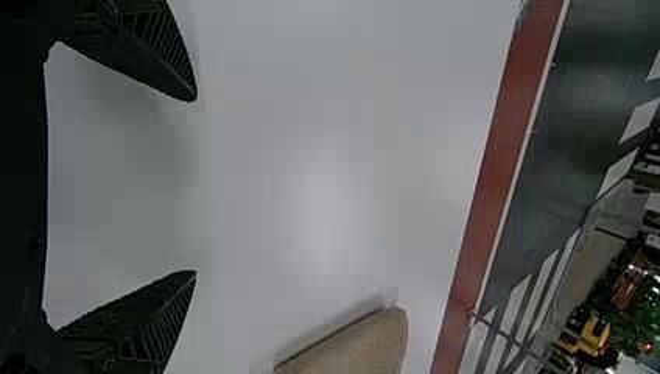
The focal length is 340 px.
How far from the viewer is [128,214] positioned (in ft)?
0.647

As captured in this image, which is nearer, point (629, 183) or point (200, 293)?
point (200, 293)

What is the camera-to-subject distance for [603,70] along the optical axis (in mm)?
3375

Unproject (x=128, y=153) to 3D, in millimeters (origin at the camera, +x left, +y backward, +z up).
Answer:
(112, -186, 18)

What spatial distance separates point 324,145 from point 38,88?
199 millimetres

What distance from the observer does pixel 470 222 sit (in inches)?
100.02

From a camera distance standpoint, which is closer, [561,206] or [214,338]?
[214,338]

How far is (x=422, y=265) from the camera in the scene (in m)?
0.457

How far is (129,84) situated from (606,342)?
10.009m

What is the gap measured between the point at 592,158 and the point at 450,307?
3.104m

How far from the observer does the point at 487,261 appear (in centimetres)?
308.1

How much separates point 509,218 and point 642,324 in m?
7.178

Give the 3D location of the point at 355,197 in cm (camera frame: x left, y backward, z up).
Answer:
(-2.4, -32.3, -1.1)

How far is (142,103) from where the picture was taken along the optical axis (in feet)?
0.597

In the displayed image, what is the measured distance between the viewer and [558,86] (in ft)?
8.987

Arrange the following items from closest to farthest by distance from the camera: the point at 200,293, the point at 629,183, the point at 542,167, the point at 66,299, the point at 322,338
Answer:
the point at 66,299, the point at 200,293, the point at 322,338, the point at 542,167, the point at 629,183

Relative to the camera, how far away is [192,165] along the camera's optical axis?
0.695 feet

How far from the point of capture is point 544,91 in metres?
2.590

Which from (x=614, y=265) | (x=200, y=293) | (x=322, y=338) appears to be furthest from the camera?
(x=614, y=265)

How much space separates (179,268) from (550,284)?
21.134 feet

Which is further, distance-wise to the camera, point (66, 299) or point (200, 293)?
point (200, 293)

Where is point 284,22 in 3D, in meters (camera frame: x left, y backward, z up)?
(0.030, -0.217, 0.105)

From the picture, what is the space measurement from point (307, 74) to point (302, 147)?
5.4 cm
